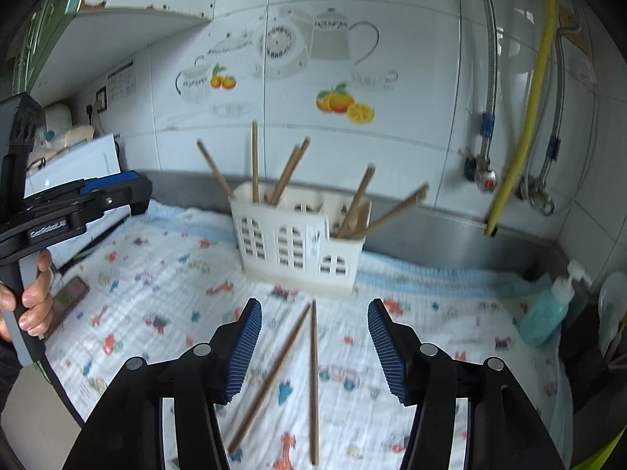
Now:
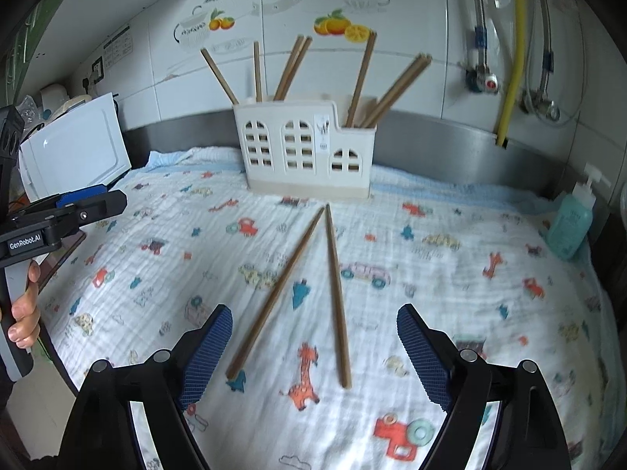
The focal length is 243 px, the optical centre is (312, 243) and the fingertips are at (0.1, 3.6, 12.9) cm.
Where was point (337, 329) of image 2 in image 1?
[311, 421]
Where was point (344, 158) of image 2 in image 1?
[332, 262]
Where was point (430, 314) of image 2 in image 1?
[387, 414]
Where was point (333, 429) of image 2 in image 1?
out of view
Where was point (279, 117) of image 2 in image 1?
[273, 221]
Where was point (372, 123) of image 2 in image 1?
[362, 233]
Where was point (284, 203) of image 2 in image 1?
[275, 295]
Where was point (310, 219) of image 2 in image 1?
[297, 318]
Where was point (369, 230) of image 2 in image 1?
[348, 332]
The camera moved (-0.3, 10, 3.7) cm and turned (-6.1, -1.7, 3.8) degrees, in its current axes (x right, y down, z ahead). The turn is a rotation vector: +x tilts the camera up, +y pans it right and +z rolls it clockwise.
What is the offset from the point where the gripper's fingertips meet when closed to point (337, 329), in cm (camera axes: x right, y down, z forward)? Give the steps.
In image 1: (311, 421)
Lens distortion: too large to triangulate
Estimated depth: about 19.3 cm
Right of the camera: about 2.0 cm
Down from the camera: about 7.2 cm
From the fingertips = (right, down, depth) - fingertips = (2.0, 7.2, 19.3) - (0.1, 3.6, 12.9) = (1.9, 3.6, 6.4) cm
Between the fingers? no
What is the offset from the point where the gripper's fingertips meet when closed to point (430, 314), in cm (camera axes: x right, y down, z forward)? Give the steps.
In image 1: (387, 414)
Lens distortion: too large to triangulate
Estimated depth: about 19.6 cm
Right of the camera: about 10.7 cm
Down from the camera: about 6.5 cm
From the fingertips = (right, down, depth) - fingertips = (10.7, 6.5, 19.6) - (0.1, 3.6, 12.9) = (10.6, 2.9, 6.7) cm
Between the fingers? no
